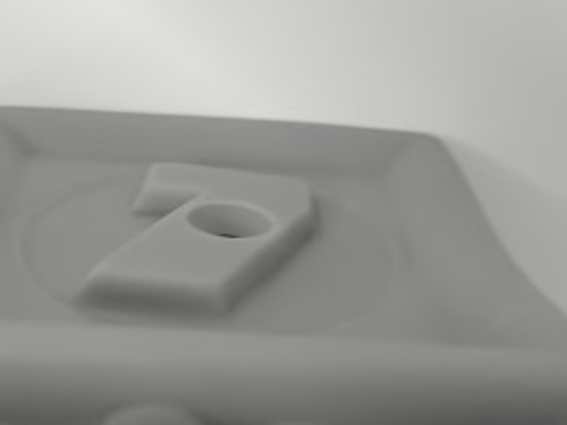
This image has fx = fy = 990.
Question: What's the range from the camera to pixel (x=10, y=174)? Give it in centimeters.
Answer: 9.7cm

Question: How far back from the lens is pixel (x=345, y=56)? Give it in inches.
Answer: 4.3in

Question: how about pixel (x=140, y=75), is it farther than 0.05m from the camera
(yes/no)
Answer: yes

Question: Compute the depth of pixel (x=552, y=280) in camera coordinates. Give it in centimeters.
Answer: 12.1cm

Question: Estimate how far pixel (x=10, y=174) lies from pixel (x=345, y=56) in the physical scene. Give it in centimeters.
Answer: 3.9cm

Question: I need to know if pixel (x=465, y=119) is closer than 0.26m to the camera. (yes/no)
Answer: yes

